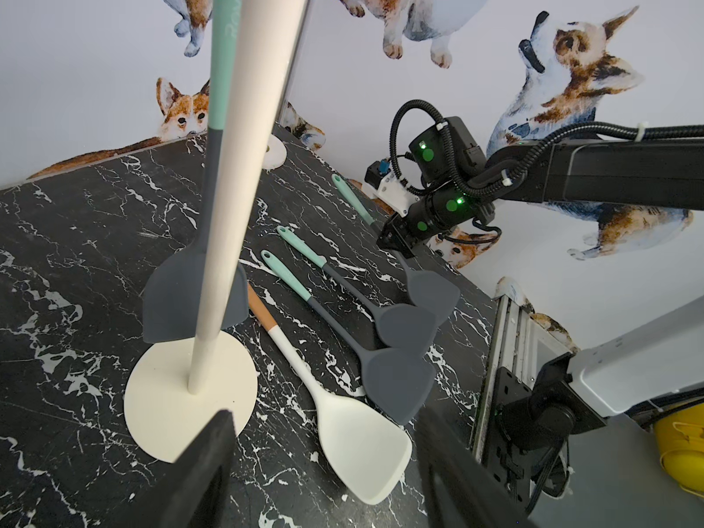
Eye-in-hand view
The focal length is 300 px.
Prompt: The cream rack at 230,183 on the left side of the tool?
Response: yes

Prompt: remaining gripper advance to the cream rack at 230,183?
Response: 6.9 cm

